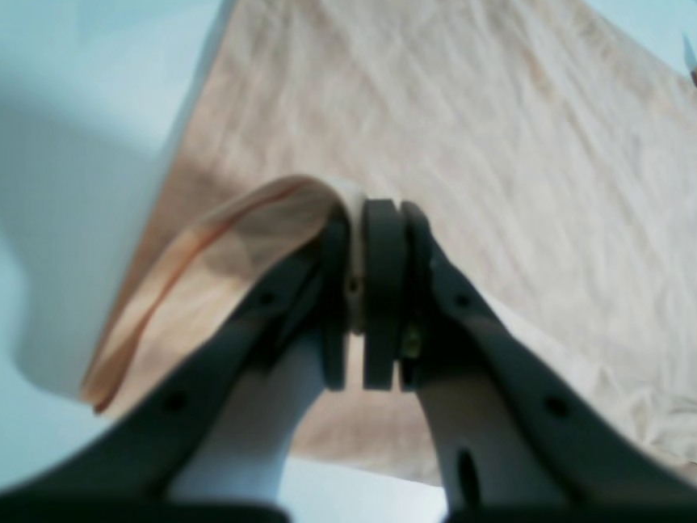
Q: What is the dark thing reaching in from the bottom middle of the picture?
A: A black gripper
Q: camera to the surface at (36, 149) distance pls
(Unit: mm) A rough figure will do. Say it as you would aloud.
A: one hundred fifty-four millimetres
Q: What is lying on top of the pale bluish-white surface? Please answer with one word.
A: Cloth
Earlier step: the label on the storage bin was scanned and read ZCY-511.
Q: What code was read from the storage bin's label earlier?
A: The storage bin's label read ZCY-511.
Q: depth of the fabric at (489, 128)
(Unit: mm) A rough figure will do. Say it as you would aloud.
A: two hundred fifty-six millimetres
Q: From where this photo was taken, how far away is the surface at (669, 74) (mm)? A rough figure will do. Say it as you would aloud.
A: three hundred sixty-six millimetres
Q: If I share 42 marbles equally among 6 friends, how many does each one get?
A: Each friend gets 7 marbles.
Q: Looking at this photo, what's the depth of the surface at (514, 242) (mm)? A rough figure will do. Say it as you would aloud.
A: two hundred forty millimetres
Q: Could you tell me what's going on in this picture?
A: A black two-fingered gripper is pinching a fold of a beige cloth spread on a pale bluish-white surface.
